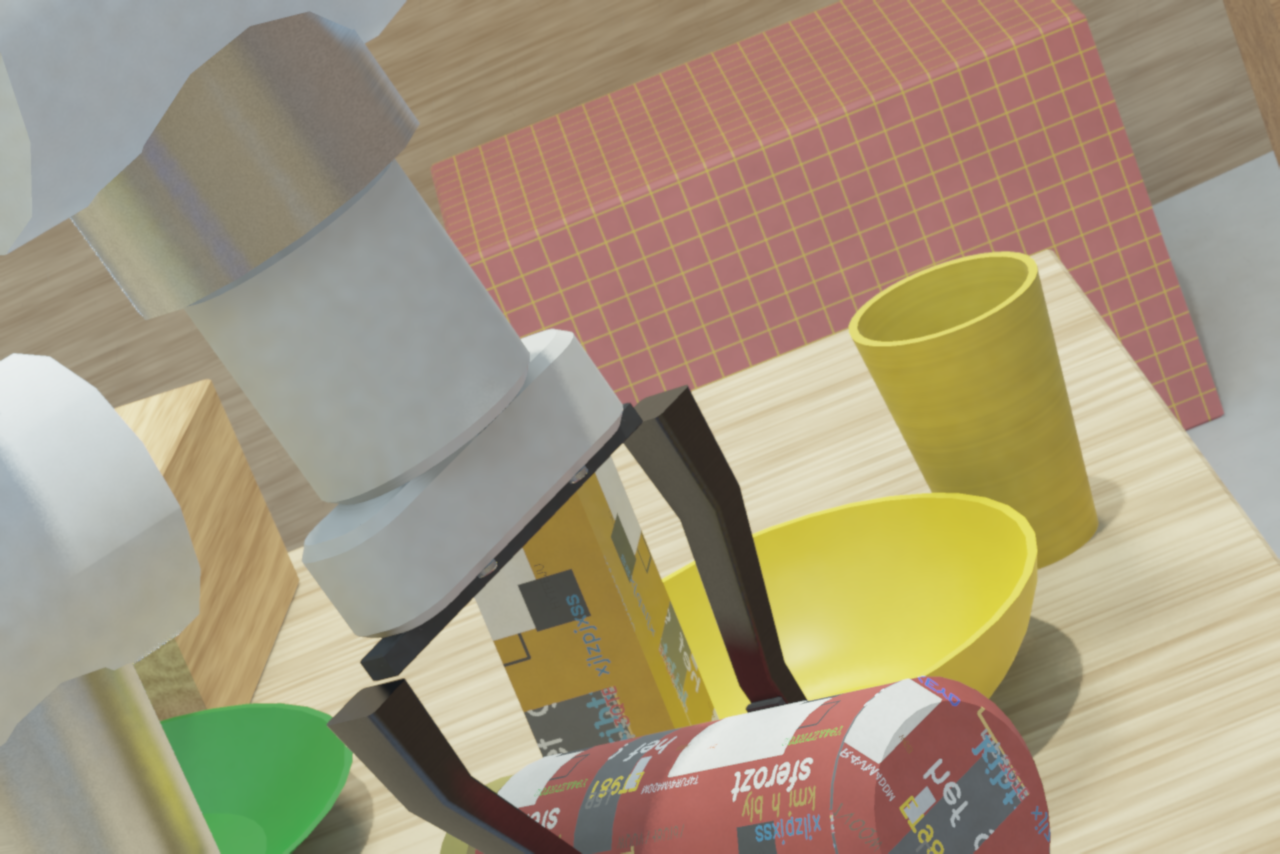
**Question:** Depth-wise, the cup located at (x=982, y=391) or the spot at (x=1265, y=515): which comes first?
**Answer:** That's the cup located at (x=982, y=391).

**Question:** Need depth of the spot at (x=1097, y=278) from the camera.
**Answer:** Maybe 3.75 m.

**Question:** How far does the camera sit from the spot at (x=1065, y=522)?
**Answer:** The spot at (x=1065, y=522) sits about 1.40 m away.

**Question:** distance camera the spot at (x=89, y=334)
**Answer:** The depth is 4.14 m.

